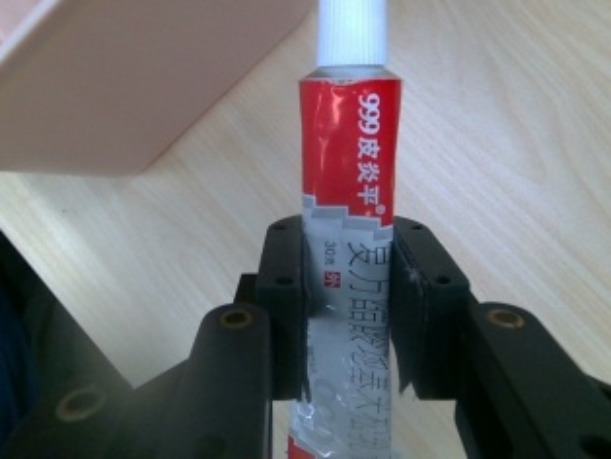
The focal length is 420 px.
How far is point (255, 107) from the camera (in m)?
0.22
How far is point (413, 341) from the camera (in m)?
0.08
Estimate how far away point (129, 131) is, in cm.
17.8
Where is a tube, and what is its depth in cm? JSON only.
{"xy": [351, 90], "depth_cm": 8.1}
